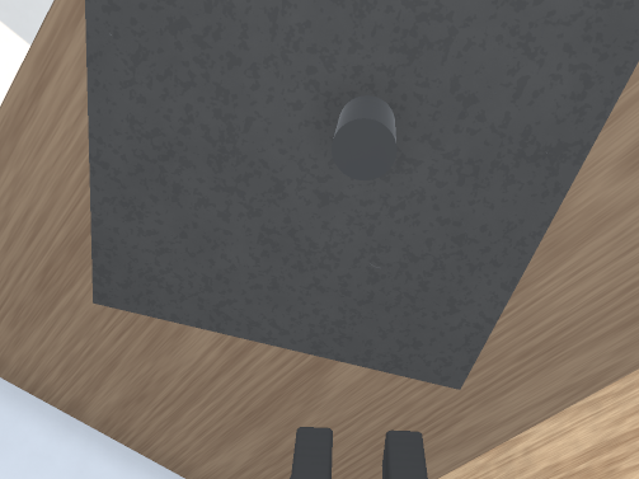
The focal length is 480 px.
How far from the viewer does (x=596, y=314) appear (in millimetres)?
482

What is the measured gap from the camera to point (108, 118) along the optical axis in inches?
17.07

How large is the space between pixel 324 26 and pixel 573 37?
0.191 m

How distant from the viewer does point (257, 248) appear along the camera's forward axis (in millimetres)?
486

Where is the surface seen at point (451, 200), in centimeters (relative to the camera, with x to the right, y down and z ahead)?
(12.2, -3.6, 43.4)

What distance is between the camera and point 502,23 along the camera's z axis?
354 millimetres

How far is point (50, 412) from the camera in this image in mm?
649

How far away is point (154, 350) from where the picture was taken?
58.0 centimetres

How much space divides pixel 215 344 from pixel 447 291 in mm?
273

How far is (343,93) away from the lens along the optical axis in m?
0.396

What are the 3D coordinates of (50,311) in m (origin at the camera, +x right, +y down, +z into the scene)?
(-0.308, 0.083, 0.567)

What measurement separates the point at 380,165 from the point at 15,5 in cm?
113.0

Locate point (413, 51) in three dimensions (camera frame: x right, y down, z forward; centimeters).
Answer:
(7.5, -14.9, 37.3)

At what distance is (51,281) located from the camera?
54.3 centimetres

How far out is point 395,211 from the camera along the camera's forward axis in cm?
44.6
